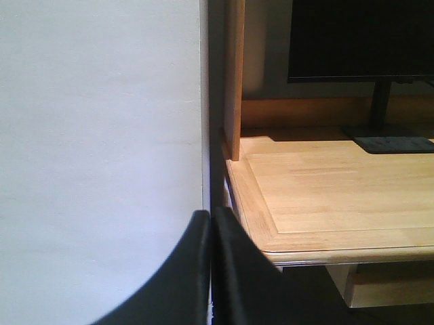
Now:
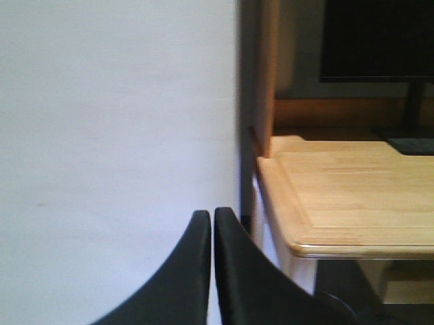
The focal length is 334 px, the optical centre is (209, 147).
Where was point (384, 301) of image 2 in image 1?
[350, 305]
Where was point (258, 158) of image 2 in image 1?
[227, 161]
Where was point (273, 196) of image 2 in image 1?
[240, 200]
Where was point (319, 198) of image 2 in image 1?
[286, 202]
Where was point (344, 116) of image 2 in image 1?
[313, 115]
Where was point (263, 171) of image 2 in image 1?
[231, 175]
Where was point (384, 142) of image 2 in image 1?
[352, 141]
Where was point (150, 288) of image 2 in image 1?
on the gripper
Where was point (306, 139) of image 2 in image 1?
[275, 140]
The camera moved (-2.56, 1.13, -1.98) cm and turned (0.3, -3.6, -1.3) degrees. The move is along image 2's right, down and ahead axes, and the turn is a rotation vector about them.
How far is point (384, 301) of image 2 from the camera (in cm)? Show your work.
Match in image 1: (350, 305)
Lens distortion: small
With the camera's turn undone = (350, 305) rotated by (-0.3, 3.6, 1.3) degrees = (372, 315)
Parallax in y = 315 - 301 = 14 px
Pixels from centre = 315 - 147 = 168 px
Depth = (focal length * move down - pixels from centre * move ahead) / parallax = (334 * 1.13 - 168 * (-1.98)) / 14 = (377.42 - (-332.64)) / 14 = 710.06 / 14 = 50.7 cm
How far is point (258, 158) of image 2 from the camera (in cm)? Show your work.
Match in image 1: (227, 161)
Lens distortion: small
With the camera's turn undone = (227, 161) rotated by (-0.3, 3.6, 1.3) degrees = (248, 163)
Parallax in x = 248 - 258 = -10 px
Pixels from centre = 248 - 209 = 39 px
Depth = (focal length * move right - pixels from centre * move ahead) / parallax = (334 * (-2.56) - 39 * (-1.98)) / (-10) = (-855.04 - (-77.22)) / (-10) = -777.82 / (-10) = 77.8 cm
